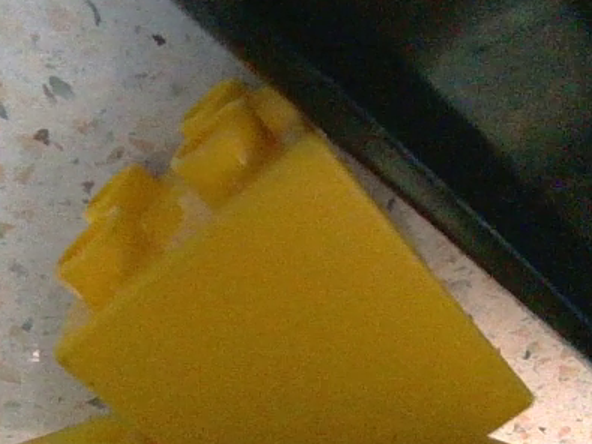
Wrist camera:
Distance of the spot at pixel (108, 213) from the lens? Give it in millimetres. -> 62
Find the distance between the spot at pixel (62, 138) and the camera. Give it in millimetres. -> 75
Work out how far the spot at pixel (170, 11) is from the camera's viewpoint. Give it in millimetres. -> 72
